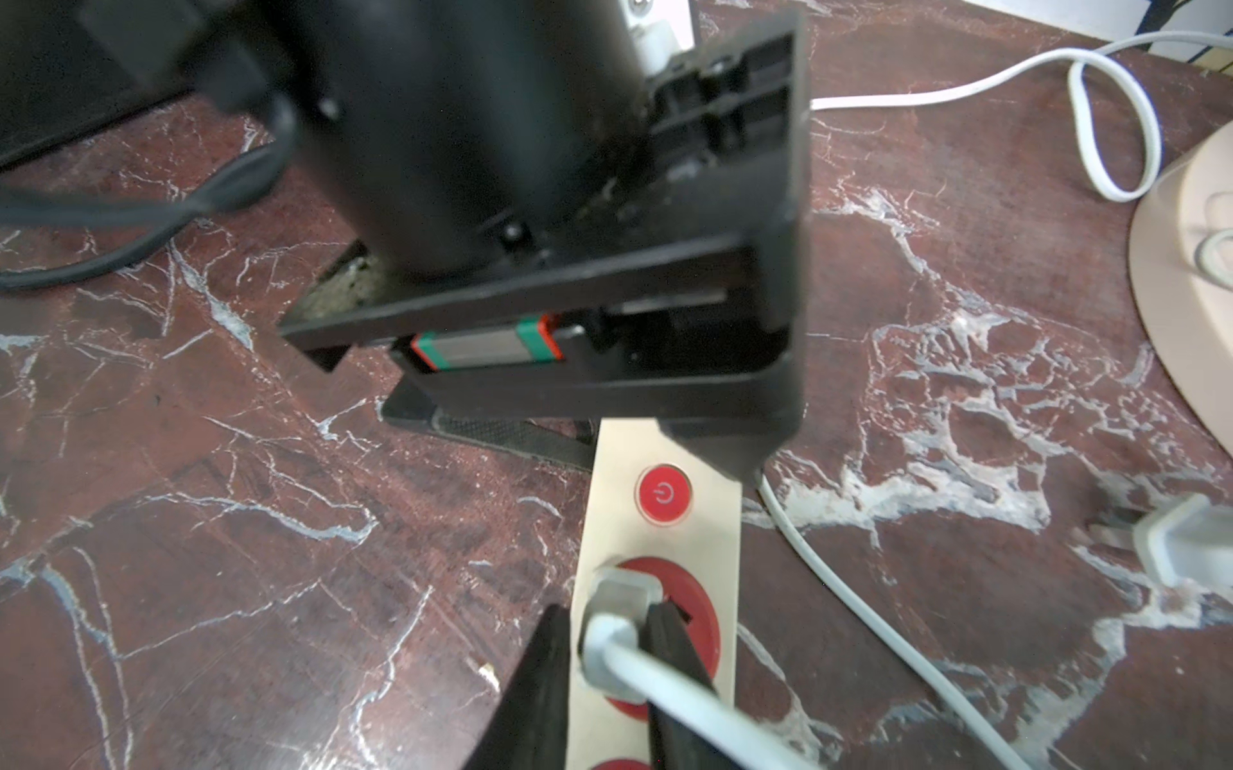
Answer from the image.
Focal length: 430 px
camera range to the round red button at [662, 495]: 12.2 cm.
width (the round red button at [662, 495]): 1.6 cm.
